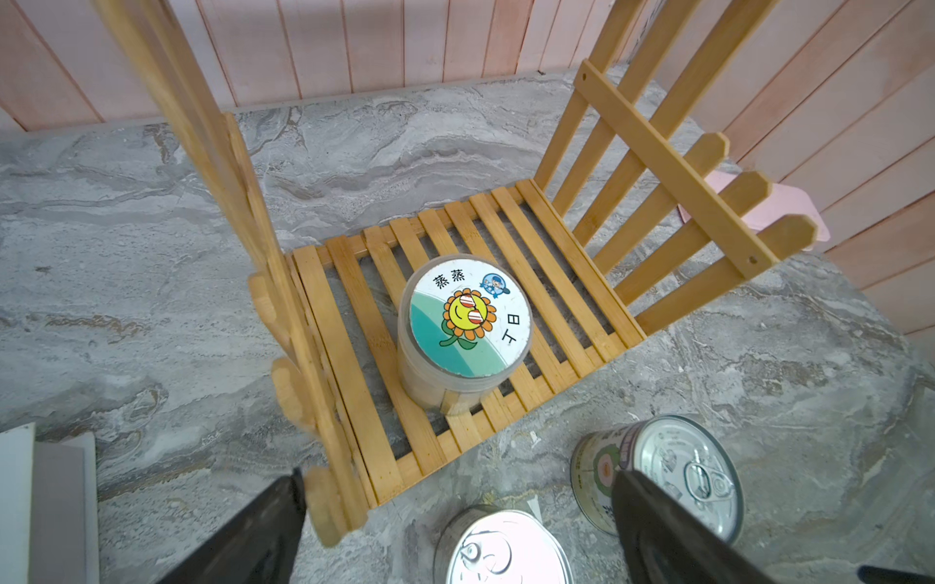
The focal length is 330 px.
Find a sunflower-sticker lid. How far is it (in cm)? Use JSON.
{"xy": [469, 309], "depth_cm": 19.8}
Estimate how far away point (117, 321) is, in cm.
26.1
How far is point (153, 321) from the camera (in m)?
0.265
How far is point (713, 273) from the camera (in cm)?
22.3
